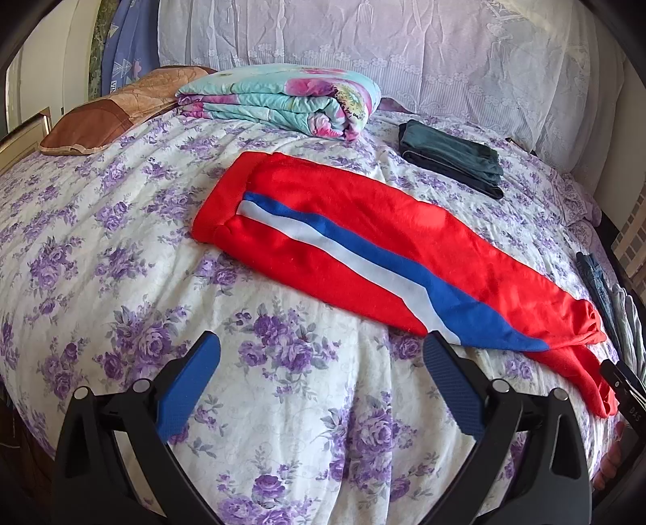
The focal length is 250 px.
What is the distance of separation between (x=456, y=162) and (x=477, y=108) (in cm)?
38.1

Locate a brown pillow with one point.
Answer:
(113,113)

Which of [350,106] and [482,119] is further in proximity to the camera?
[482,119]

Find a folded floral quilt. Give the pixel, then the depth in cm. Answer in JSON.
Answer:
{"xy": [283, 101], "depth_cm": 40.6}

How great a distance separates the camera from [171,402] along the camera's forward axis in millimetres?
61

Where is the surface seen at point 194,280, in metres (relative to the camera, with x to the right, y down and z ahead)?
(-0.094, 0.011, 0.169)

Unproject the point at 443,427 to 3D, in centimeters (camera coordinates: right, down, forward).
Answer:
(8.4, 11.1, 12.8)

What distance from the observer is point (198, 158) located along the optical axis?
0.998ft

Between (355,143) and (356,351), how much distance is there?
381 mm

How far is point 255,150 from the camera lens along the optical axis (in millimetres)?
342

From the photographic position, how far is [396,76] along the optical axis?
0.609 metres

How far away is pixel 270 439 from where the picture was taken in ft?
0.346

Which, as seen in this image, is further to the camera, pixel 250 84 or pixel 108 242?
pixel 250 84

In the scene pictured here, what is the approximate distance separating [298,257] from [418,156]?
0.419 m

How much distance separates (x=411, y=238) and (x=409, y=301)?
6.8 centimetres

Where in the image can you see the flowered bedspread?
[101, 242]

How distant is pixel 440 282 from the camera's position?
0.210m

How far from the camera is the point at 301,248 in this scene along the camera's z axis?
194 millimetres

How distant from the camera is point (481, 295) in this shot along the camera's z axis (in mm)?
210

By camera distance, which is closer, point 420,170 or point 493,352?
point 493,352
